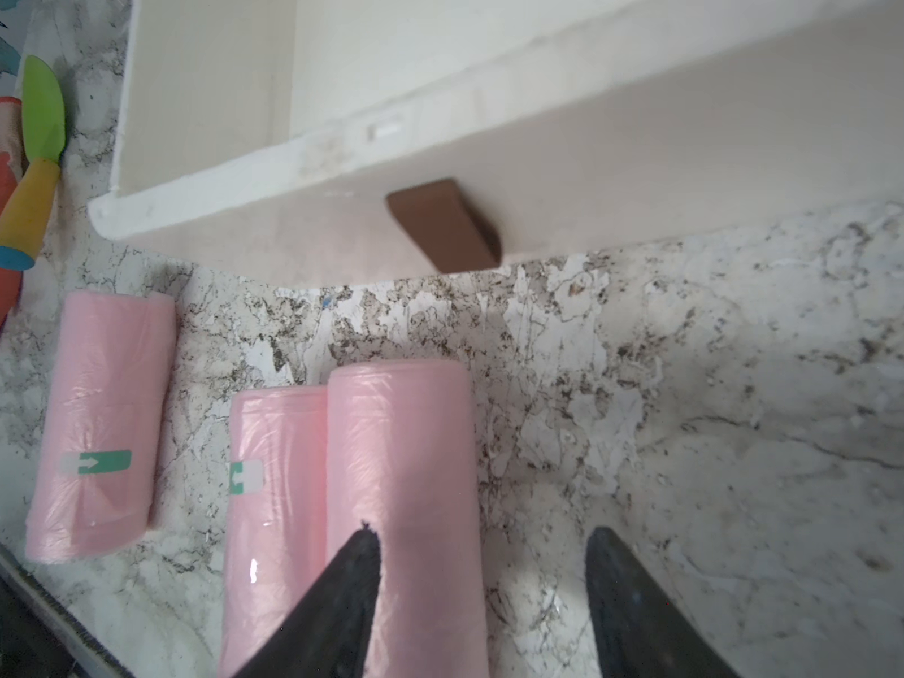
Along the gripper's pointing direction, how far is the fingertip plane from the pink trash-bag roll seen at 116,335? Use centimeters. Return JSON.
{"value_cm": 11.8}
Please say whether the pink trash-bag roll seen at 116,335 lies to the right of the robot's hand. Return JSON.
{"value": false}
